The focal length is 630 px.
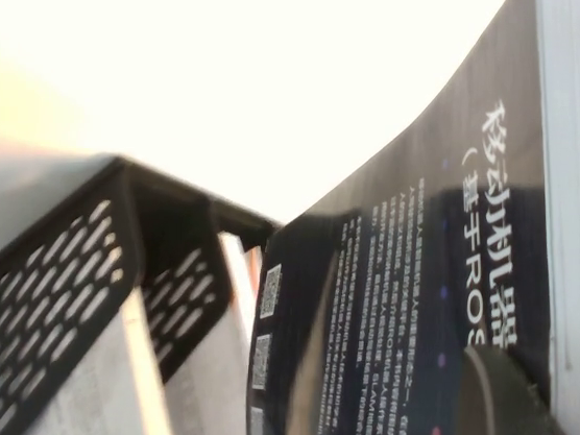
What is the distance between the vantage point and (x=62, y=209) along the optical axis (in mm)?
422

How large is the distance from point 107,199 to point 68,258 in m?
0.046

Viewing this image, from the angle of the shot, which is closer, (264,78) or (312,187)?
(264,78)

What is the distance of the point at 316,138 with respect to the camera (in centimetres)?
45.9

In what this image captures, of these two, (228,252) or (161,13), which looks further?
(228,252)

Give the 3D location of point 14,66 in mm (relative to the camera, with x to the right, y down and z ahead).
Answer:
(-133, -73, 310)

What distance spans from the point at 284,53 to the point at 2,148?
0.169 m

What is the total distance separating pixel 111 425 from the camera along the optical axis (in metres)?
0.324

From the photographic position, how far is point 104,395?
0.336 m

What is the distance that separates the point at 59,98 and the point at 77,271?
0.109m

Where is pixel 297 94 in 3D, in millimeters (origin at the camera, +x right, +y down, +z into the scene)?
(5, -79, 406)

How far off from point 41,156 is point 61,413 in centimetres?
15.0

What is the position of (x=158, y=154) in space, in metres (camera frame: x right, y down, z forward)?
(-0.086, -0.041, 0.413)

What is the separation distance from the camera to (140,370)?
327 mm

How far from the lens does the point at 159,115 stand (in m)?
0.379

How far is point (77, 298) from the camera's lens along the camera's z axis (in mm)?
382

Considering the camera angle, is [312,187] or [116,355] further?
[312,187]

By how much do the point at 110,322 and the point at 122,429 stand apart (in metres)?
0.061

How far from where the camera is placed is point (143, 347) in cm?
33.8

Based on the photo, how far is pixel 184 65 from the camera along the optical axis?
0.348 m

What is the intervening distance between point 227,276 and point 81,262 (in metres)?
0.091
